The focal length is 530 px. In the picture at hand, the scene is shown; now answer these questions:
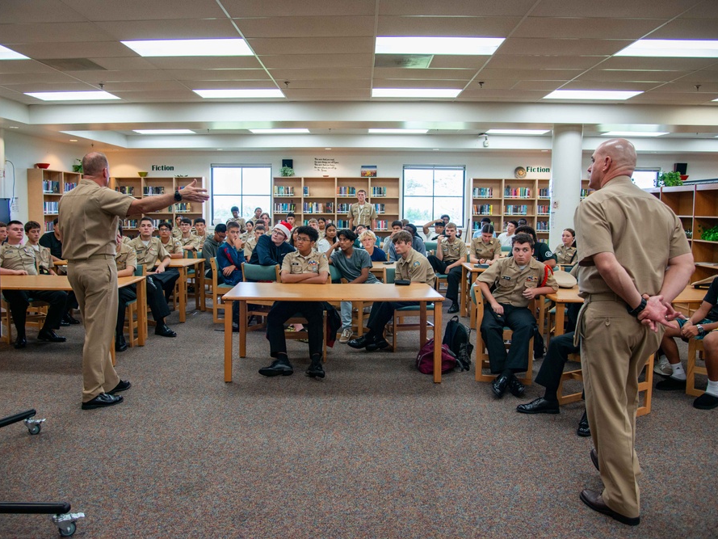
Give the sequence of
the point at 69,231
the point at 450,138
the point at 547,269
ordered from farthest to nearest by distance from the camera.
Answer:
the point at 450,138 → the point at 547,269 → the point at 69,231

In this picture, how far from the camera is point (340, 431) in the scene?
307 centimetres

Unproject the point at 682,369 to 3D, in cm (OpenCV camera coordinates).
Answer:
(239, 74, 397)

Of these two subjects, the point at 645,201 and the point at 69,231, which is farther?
the point at 69,231

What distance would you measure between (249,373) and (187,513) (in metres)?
2.01

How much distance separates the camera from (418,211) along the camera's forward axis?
1343 centimetres

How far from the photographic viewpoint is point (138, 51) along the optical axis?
5.83 meters

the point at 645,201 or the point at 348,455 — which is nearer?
the point at 645,201

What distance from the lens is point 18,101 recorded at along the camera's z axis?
8.49 m

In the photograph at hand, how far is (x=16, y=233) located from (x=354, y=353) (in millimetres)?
3861

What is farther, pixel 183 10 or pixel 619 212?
pixel 183 10

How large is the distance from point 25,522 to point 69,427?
1018 millimetres

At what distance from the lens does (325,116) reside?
337 inches

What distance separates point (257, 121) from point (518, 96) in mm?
4112

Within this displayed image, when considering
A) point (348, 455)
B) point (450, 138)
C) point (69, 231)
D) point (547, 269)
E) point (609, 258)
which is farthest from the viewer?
point (450, 138)

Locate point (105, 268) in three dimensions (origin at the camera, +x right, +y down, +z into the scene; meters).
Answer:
(-1.60, -0.01, 3.32)

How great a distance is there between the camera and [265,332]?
5702 millimetres

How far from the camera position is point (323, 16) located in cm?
480

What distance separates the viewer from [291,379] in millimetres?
4043

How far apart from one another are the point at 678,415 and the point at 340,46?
15.0ft

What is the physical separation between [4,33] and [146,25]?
146 centimetres

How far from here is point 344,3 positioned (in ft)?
14.8

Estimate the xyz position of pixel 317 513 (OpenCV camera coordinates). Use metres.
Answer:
(-0.17, 1.01, 2.19)
